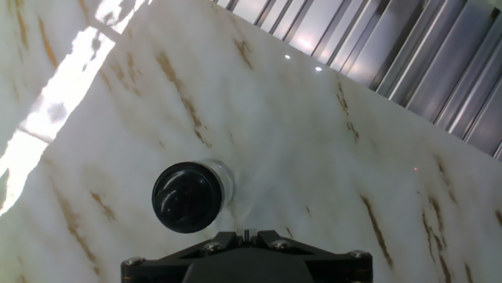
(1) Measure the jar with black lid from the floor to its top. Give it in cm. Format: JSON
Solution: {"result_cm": 14.8}
